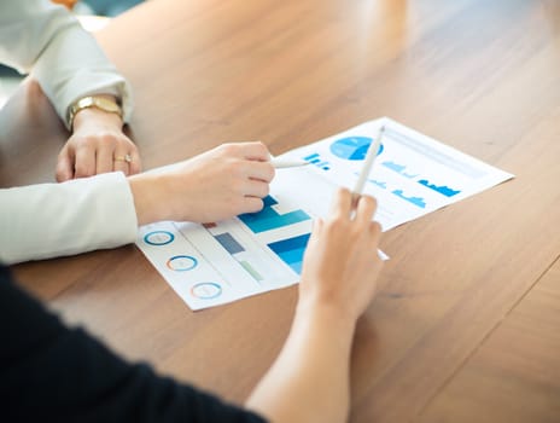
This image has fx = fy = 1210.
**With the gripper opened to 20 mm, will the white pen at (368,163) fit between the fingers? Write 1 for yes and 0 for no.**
1

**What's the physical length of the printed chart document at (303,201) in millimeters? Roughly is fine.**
302

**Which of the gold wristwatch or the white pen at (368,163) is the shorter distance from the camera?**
white pen

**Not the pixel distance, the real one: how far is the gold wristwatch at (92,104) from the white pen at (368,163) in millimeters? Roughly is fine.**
374

